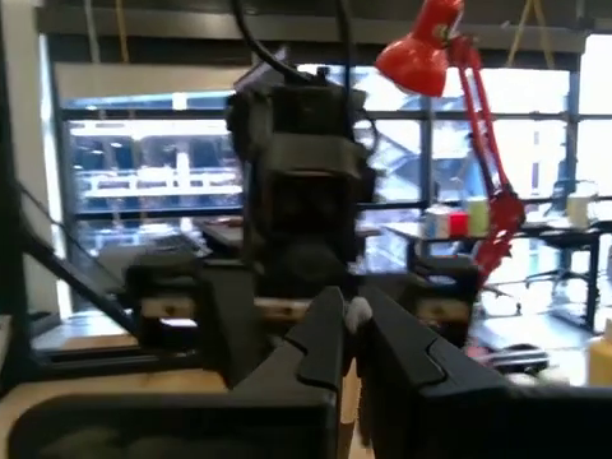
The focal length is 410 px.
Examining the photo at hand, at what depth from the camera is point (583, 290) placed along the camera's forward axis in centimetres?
339.7

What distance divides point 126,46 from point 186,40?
474 mm

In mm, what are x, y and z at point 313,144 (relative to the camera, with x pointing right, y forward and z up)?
(4, 212, 43)

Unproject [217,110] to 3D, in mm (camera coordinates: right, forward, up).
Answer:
(-742, 3476, 1000)

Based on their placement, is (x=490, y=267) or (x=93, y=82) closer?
(x=490, y=267)

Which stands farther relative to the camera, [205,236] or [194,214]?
[194,214]

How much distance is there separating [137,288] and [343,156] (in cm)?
12.2

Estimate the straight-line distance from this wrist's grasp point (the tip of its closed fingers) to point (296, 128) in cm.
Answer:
16.4

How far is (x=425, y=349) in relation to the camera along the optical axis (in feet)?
0.224

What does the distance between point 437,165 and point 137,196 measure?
2.590 m

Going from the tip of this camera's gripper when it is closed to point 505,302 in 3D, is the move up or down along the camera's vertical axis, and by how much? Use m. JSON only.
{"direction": "down", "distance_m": 0.600}

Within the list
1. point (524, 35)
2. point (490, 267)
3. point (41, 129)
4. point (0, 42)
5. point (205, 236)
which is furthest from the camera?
point (524, 35)

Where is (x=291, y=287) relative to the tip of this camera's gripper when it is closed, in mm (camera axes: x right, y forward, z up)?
(-20, 105, -11)

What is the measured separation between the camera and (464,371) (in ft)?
0.200

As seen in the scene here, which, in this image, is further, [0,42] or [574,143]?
[574,143]

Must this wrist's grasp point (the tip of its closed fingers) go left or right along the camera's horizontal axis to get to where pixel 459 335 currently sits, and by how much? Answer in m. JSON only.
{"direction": "right", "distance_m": 0.069}

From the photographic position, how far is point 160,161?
3.471 meters

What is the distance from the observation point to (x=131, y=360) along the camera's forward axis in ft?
2.188

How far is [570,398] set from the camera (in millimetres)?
34

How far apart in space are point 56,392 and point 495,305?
342.0 cm

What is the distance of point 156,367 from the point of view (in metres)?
0.663

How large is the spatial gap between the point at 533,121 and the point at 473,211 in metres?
1.922

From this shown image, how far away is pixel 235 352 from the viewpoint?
0.173 meters

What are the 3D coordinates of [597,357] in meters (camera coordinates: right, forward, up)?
(0.269, 0.373, -0.119)

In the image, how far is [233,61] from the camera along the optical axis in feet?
11.250

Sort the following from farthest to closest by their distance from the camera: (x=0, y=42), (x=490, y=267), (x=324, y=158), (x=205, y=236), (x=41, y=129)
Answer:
(x=41, y=129) → (x=205, y=236) → (x=0, y=42) → (x=490, y=267) → (x=324, y=158)

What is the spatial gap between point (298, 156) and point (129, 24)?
3.663m
